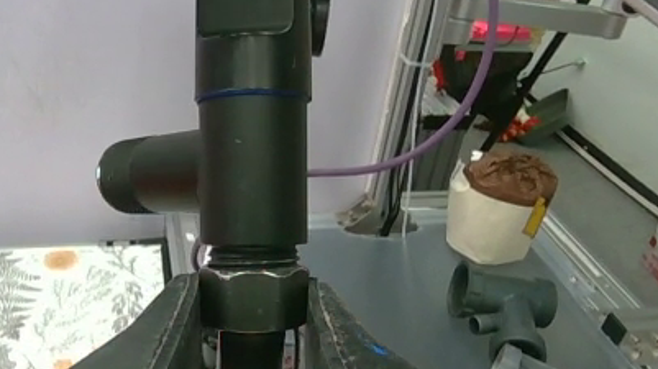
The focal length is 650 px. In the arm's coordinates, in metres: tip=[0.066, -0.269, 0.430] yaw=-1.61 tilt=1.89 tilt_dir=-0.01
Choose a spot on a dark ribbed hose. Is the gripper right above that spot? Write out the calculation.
Dark ribbed hose: pixel (248, 356)
Spot straight below the gripper: (253, 291)
Error right in the picture ~ -0.001 m
Error up in the picture ~ -0.016 m
Picture right, in the arm's axes = (cos(yaw), sin(yaw)) = (cos(-1.61), sin(-1.61)) = (-0.039, -0.999)
Picture up, in the arm's axes = (-sin(yaw), cos(yaw)) = (0.999, -0.039)
Move = error right * picture right + error up * picture up = -0.001 * (-0.039, -0.999) + (-0.016) * (0.999, -0.039) = (-0.016, 0.002) m
New position = tip + move = (0.066, -0.269) + (-0.016, 0.002) = (0.050, -0.267) m
Length of the move = sqrt((-0.016)**2 + 0.002**2) = 0.016 m
Lined up (within 0.02 m)? 0.016 < 0.02, so yes
